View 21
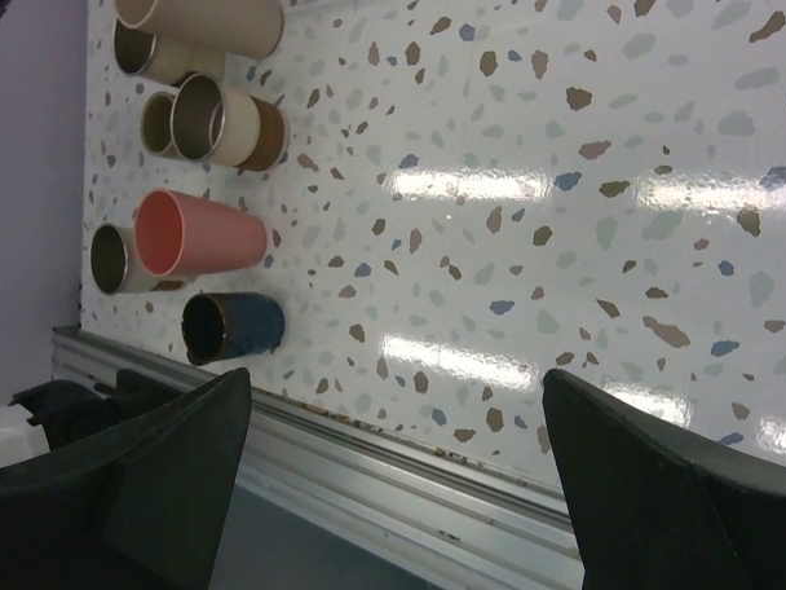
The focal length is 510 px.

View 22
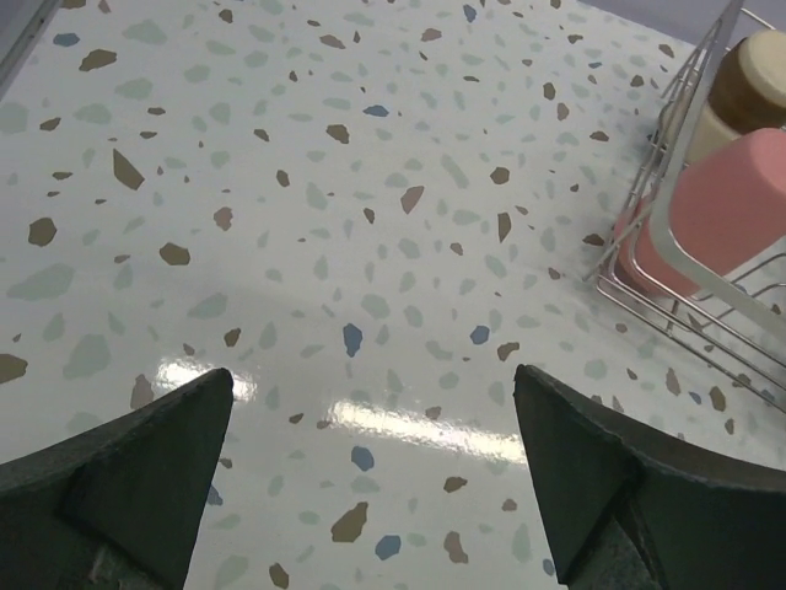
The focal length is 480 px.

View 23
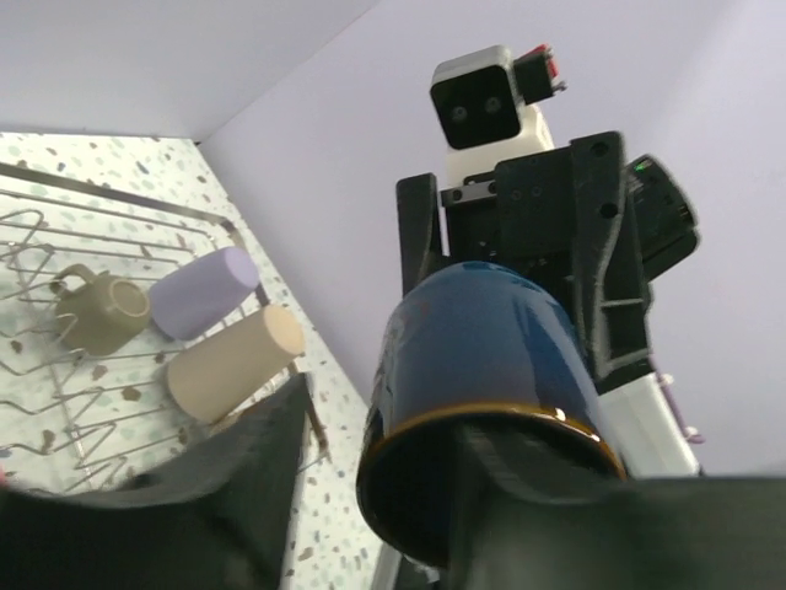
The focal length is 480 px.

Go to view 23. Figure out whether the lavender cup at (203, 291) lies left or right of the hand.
left
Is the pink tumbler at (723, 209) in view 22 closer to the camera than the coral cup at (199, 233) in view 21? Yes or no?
Yes
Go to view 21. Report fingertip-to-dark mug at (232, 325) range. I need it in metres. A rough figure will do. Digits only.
0.33
